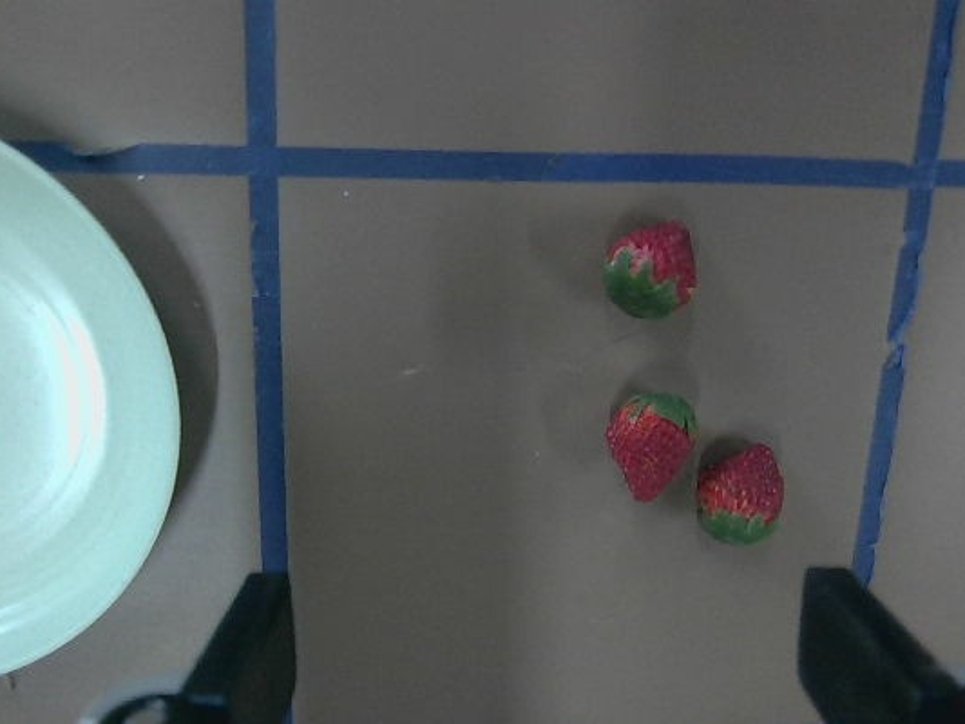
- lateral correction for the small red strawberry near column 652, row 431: Right.
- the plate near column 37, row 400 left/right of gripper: Left.
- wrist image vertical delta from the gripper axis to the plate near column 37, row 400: 0.6 cm up.
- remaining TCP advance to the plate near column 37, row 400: 13.3 cm.
